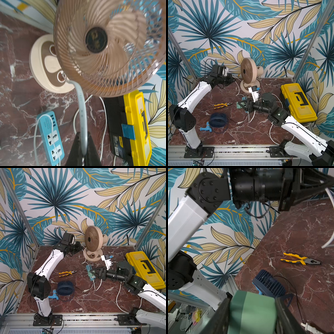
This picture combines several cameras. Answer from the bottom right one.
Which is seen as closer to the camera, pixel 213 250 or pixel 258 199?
pixel 258 199

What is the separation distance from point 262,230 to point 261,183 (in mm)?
617

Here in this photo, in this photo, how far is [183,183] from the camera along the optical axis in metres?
0.495

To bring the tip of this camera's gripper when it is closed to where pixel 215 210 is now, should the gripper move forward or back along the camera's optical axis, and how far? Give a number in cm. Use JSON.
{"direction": "forward", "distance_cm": 10.6}

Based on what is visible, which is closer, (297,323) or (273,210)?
(297,323)

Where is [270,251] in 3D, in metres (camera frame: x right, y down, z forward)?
(0.124, 0.004, 0.603)

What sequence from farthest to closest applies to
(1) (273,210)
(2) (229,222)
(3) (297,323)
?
1. (1) (273,210)
2. (2) (229,222)
3. (3) (297,323)

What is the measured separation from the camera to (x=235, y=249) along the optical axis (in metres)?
0.738

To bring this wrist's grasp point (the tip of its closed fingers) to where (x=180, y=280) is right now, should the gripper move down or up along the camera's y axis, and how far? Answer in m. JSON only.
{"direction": "down", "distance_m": 0.030}

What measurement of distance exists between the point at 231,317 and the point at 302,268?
15.97 inches

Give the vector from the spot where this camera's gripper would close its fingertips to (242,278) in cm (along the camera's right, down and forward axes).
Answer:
(-6.3, 12.7, 56.8)

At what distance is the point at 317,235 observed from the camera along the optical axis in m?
0.437

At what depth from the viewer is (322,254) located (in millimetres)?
380

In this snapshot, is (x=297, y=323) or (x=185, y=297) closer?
(x=297, y=323)

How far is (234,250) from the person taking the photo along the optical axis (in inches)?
28.96

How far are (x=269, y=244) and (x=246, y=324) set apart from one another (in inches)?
23.12

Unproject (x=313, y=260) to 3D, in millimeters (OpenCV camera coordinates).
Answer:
(256, 37, 380)

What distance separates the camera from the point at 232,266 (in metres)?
0.766

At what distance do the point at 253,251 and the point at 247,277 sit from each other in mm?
193

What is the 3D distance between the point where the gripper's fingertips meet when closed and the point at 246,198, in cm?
19.4

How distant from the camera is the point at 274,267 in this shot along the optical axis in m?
0.514

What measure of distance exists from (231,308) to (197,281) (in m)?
0.285

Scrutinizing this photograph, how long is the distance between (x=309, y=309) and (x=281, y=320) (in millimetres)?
333

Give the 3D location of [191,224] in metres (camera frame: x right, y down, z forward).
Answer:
(-0.133, -0.056, 0.211)

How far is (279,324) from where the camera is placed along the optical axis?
7.9cm

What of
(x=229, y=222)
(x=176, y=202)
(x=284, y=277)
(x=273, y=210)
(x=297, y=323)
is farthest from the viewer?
(x=273, y=210)

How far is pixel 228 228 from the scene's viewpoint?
66.6 centimetres
